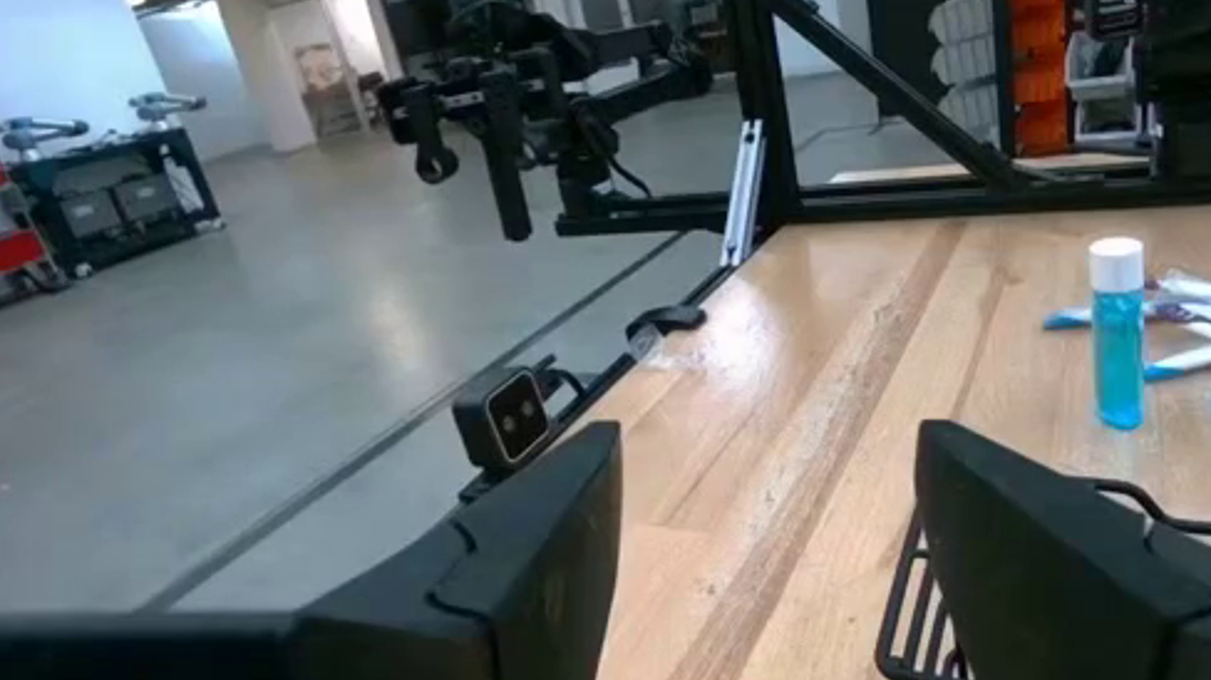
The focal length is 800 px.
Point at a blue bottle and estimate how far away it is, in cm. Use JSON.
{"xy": [1115, 251], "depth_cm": 36.5}
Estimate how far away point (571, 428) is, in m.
0.501
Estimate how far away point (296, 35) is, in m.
5.082
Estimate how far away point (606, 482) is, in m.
0.091
